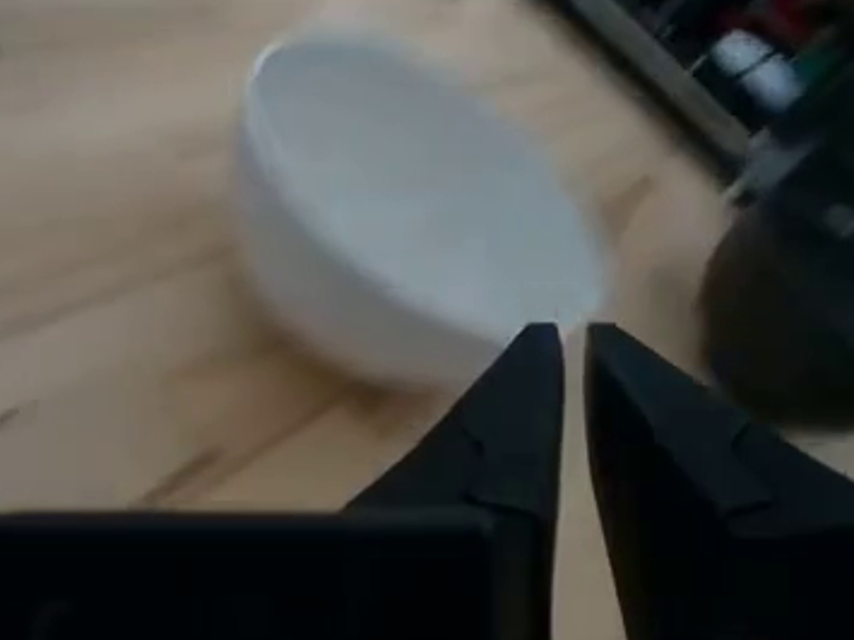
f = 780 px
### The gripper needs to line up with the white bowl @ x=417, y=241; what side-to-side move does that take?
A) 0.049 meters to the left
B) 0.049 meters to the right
A)

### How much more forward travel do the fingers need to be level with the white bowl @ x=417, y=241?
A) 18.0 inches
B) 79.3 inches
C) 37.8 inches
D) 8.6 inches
D)

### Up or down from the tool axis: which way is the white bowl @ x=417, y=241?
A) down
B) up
A)

